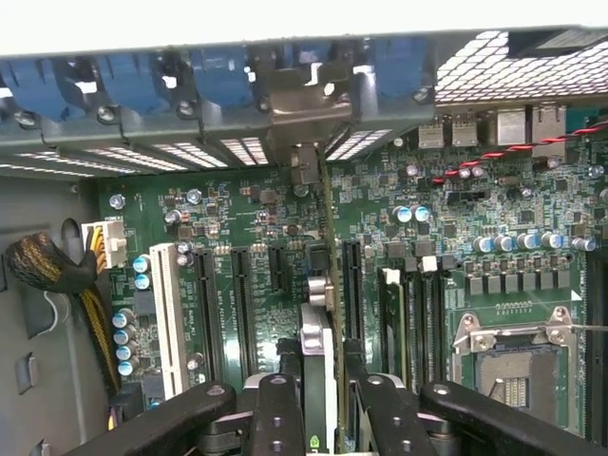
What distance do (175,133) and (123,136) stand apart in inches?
0.53

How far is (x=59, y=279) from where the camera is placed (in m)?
0.143

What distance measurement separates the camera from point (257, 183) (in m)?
0.207

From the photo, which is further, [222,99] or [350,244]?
[350,244]

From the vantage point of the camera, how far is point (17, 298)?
149mm

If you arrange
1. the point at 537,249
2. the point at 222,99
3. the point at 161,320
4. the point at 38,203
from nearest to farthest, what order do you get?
the point at 222,99 < the point at 38,203 < the point at 161,320 < the point at 537,249

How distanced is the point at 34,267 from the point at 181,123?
0.293 feet

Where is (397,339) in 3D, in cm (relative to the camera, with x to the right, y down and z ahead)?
(4.9, 5.6, 19.4)

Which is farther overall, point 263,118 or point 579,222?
point 579,222

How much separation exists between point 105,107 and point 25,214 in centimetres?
9.4

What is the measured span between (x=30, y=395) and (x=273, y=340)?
11.3cm

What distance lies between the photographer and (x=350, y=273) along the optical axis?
0.205 m

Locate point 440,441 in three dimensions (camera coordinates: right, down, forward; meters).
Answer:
(0.034, 0.051, 0.091)

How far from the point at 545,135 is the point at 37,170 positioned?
22.6 cm

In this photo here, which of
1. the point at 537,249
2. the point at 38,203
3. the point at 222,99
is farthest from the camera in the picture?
the point at 537,249

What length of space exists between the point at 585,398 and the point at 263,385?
22.9 cm

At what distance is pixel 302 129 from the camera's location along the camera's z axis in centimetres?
11.0

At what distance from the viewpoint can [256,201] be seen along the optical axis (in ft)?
0.681

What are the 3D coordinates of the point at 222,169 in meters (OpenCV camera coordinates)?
(-0.044, -0.035, 0.206)

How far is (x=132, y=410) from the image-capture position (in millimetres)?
201

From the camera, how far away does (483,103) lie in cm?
17.2

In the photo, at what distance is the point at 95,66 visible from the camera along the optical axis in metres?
0.092

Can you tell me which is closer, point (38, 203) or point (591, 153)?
point (38, 203)
